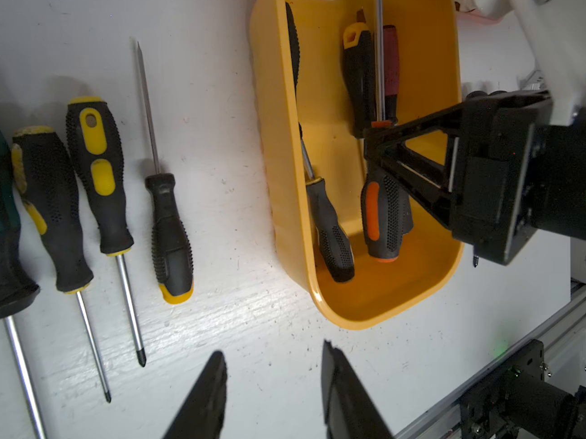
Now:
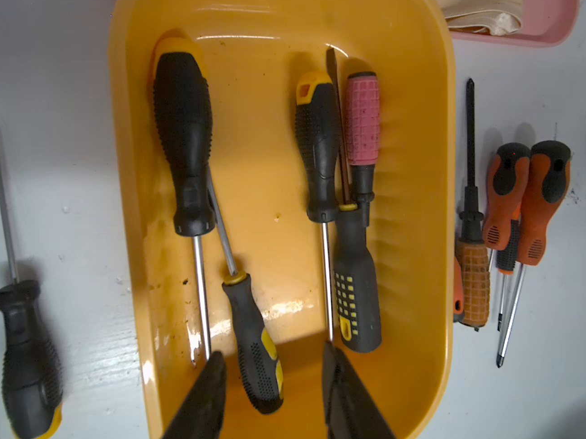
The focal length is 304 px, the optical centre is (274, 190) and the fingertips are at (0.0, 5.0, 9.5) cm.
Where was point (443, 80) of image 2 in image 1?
[449, 24]
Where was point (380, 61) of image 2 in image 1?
[397, 17]
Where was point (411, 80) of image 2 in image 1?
[424, 30]
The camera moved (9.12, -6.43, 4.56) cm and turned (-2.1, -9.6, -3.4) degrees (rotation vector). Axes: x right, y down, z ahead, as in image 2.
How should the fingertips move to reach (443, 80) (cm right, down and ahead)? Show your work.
Match in image 1: (449, 24)
Lens distortion: small
With the camera's turn undone = (449, 24) rotated by (2.1, 9.6, 3.4) degrees = (542, 1)
Disparity in x = 542 - 443 = 99 px
Pixels from centre = 542 - 274 = 268 px
Depth = (focal length · move right - pixels from centre · move ahead) / disparity = (304 · 9.12 - 268 · 4.56) / 99 = (2772.48 - 1222.08) / 99 = 1550.4 / 99 = 15.7 cm
Right of the camera ≈ 8.7 cm
Down from the camera ≈ -5.3 cm
Offset = (right, down, depth) - fingertips = (8.7, -5.3, 15.7) - (0.0, 5.0, 9.5) = (8.7, -10.3, 6.2) cm
Would closing now pinch that exact spot? no
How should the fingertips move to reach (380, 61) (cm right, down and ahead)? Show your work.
Match in image 1: (397, 17)
Lens distortion: small
With the camera's turn undone = (397, 17) rotated by (2.1, 9.6, 3.4) degrees = (477, -5)
Disparity in x = 477 - 380 = 97 px
Pixels from centre = 477 - 274 = 203 px
Depth = (focal length · move right - pixels from centre · move ahead) / disparity = (304 · 9.12 - 203 · 4.56) / 97 = (2772.48 - 925.68) / 97 = 1846.8 / 97 = 19.0 cm
Right of the camera ≈ 6.6 cm
Down from the camera ≈ -7.6 cm
Offset = (right, down, depth) - fingertips = (6.6, -7.6, 19.0) - (0.0, 5.0, 9.5) = (6.6, -12.6, 9.5) cm
Would closing now pinch that exact spot? no
